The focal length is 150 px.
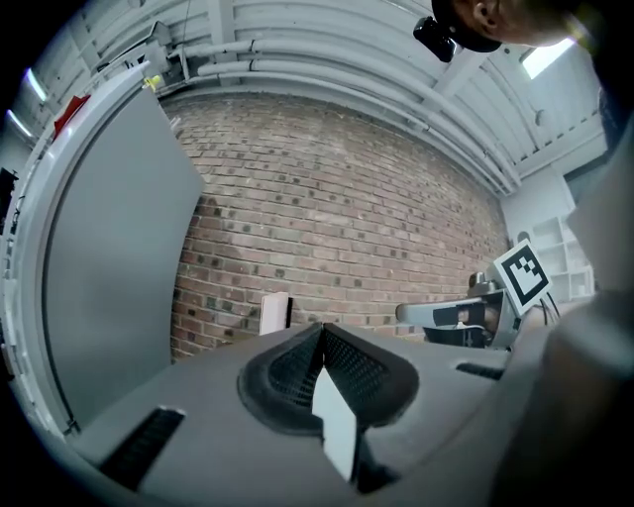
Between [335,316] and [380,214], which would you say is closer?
[335,316]

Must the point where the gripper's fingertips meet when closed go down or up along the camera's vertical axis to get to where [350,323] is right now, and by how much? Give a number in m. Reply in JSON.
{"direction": "down", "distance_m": 0.283}

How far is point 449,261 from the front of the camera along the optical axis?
84.9 cm

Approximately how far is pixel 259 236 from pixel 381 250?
608 mm

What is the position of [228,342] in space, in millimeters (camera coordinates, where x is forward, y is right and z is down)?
(522, -387, 392)

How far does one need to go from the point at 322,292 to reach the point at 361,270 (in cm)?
21.5

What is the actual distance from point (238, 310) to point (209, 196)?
1.849 feet

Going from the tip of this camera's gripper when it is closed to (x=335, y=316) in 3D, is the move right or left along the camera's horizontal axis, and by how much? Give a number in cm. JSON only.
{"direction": "right", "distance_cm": 6.5}

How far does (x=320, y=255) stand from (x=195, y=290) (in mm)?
584

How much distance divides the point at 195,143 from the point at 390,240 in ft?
4.354

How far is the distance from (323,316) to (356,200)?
0.608m

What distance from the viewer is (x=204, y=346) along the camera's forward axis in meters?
0.494

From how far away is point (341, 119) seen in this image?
911 millimetres

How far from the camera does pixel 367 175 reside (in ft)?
2.716

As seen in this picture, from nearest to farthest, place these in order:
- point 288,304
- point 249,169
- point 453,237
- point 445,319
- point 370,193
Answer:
point 445,319, point 288,304, point 249,169, point 370,193, point 453,237

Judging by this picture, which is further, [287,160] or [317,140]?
[317,140]

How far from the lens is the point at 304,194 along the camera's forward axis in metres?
0.721

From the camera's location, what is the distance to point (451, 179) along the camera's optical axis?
3.511 ft

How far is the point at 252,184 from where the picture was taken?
2.223 feet

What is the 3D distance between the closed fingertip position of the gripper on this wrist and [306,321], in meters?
0.563

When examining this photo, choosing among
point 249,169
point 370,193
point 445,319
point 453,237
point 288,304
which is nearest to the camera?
point 445,319

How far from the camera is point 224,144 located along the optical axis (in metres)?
0.691

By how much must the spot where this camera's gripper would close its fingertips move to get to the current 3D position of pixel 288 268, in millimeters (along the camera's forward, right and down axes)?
(528, -140, 26)

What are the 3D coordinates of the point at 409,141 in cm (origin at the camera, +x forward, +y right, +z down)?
(103.7, 80.6, -97.8)

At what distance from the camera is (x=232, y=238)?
613mm

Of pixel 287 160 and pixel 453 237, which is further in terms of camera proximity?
pixel 453 237

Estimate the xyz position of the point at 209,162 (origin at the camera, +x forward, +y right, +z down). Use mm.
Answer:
(653, -611, -490)
